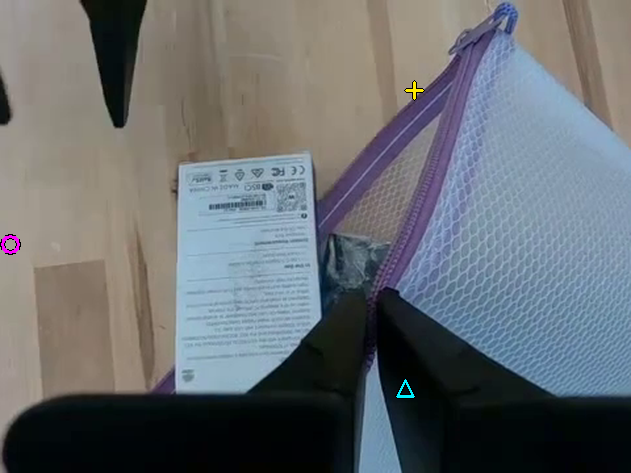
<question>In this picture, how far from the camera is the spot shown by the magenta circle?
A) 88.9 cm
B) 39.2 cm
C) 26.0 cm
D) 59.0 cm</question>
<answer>C</answer>
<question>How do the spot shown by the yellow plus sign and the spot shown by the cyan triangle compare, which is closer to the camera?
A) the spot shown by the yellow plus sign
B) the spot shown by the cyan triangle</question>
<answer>B</answer>
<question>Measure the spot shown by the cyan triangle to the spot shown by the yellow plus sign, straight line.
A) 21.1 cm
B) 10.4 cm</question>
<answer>A</answer>
